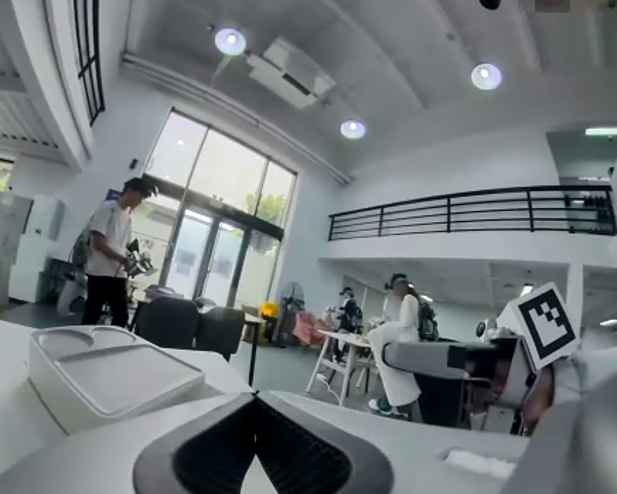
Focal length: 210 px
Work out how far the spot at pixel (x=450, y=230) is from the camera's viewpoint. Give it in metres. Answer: 4.088 m
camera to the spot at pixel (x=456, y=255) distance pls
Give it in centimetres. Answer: 373.7 cm
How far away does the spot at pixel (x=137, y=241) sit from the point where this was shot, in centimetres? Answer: 297.1 cm
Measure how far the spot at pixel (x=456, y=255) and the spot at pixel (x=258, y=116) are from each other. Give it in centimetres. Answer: 482.6 cm
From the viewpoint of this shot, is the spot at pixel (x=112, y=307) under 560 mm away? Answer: no
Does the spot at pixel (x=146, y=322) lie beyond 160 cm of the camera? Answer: no
